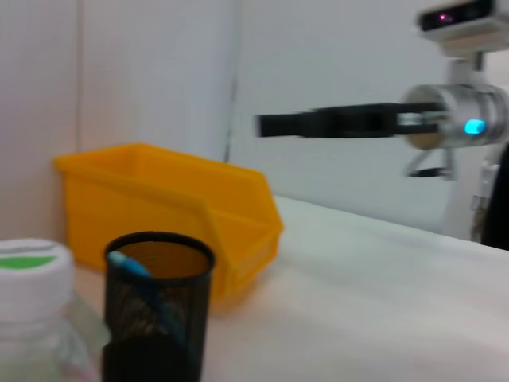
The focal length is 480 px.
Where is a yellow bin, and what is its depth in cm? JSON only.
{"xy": [137, 187], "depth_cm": 47.5}
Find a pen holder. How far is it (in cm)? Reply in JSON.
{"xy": [156, 313], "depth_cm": 33.8}
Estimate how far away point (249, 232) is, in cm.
57.3
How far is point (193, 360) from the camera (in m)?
0.37
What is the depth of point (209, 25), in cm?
75.7
